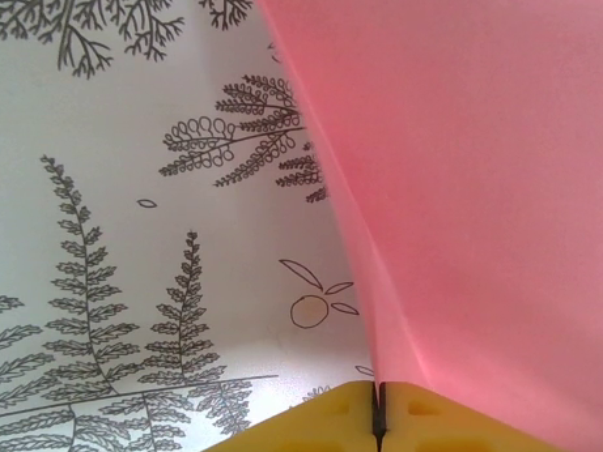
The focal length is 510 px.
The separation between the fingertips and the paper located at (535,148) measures 57mm.
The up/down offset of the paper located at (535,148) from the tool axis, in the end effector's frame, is 42mm up.
